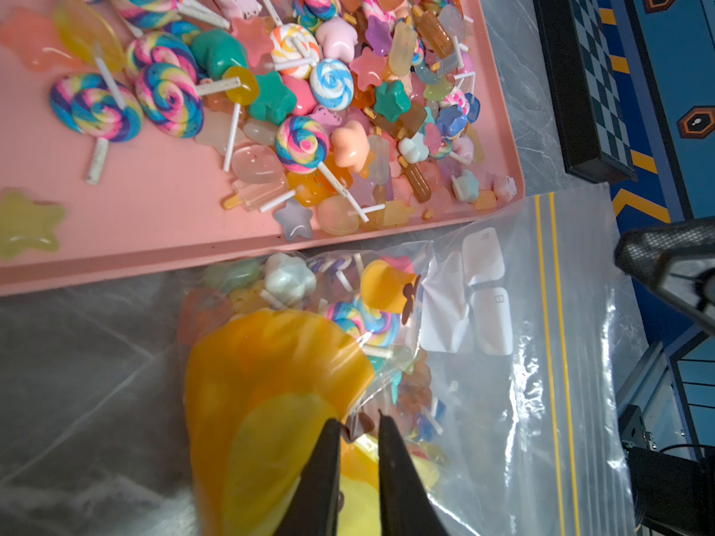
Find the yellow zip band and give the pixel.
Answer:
[554,325]

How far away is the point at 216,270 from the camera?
131mm

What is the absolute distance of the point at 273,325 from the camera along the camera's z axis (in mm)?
112

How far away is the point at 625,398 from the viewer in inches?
15.05

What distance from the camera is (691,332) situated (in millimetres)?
481

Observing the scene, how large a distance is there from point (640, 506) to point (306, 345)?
0.411 meters

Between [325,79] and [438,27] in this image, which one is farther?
[438,27]

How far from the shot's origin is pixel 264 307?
0.122 m

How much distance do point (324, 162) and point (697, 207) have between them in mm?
623

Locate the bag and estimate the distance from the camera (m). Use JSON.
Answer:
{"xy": [360, 320], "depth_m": 0.128}

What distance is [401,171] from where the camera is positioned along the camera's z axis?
209 mm

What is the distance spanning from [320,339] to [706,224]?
16.2 centimetres

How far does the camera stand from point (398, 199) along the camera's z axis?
0.197m

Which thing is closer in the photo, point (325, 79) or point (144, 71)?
point (144, 71)

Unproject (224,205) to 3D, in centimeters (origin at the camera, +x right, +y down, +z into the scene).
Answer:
(-6.1, -2.7, 13.7)

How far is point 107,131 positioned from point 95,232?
0.119 feet

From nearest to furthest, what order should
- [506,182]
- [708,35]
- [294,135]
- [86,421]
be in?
1. [86,421]
2. [294,135]
3. [506,182]
4. [708,35]

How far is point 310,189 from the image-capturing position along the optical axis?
15.5cm

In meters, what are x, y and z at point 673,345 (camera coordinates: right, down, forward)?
(0.534, 0.122, 0.500)
